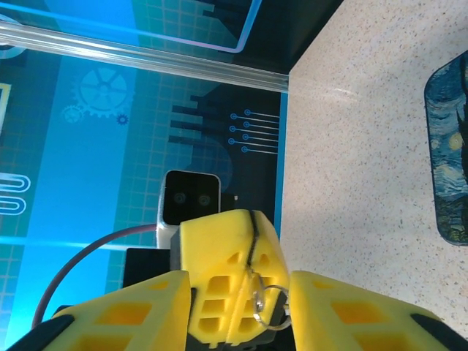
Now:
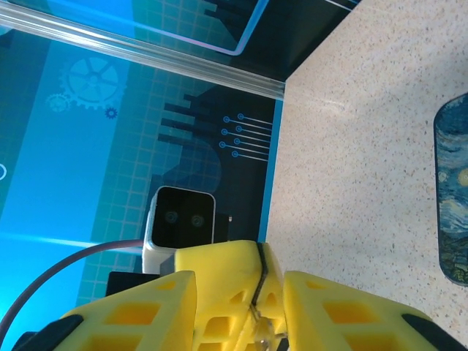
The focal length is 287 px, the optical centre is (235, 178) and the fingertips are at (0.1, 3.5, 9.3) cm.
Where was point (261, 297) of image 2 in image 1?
[255, 257]
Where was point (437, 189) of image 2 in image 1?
[431, 157]
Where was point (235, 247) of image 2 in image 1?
[231, 215]
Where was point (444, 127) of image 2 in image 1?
[434, 96]
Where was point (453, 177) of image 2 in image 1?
[444, 143]
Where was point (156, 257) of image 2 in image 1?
[167, 234]
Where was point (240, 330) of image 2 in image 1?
[239, 288]
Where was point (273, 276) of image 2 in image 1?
[264, 238]
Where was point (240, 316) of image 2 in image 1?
[238, 276]
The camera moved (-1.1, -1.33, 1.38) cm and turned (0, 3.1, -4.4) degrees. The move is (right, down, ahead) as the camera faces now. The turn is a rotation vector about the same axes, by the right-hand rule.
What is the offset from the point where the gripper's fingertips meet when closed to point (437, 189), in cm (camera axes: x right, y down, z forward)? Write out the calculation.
Match in image 1: (431, 157)
Lens distortion: small
With the camera's turn undone = (431, 157) rotated by (0, -3.1, 4.4) degrees = (410, 172)
Disparity in x = 410 - 437 = -27 px
Pixels from centre = 410 - 235 = 175 px
Depth = (focal length × move right - pixels from centre × move ahead) / disparity = (287 × (-1.1) - 175 × 1.38) / (-27) = (-315.7 - 241.5) / (-27) = -557.2 / (-27) = 20.6 cm
Right of the camera ≈ 14.7 cm
Down from the camera ≈ 0.8 cm
From the fingertips = (right, down, depth) - fingertips = (14.7, 0.8, 20.6) - (0.1, 3.5, 9.3) = (14.6, -2.7, 11.3) cm
Would closing now pinch that exact spot? no
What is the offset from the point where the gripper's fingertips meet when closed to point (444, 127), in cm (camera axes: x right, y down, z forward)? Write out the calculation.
Match in image 1: (434, 96)
Lens distortion: small
With the camera's turn undone = (434, 96) rotated by (0, -3.1, 4.4) degrees = (417, 113)
Disparity in x = 417 - 444 = -27 px
Pixels from centre = 417 - 235 = 182 px
Depth = (focal length × move right - pixels from centre × move ahead) / disparity = (287 × (-1.1) - 182 × 1.38) / (-27) = (-315.7 - 251.16) / (-27) = -566.86 / (-27) = 21.0 cm
Right of the camera ≈ 15.6 cm
Down from the camera ≈ -3.8 cm
From the fingertips = (right, down, depth) - fingertips = (15.6, -3.8, 21.0) - (0.1, 3.5, 9.3) = (15.5, -7.3, 11.7) cm
Would closing now pinch that exact spot? no
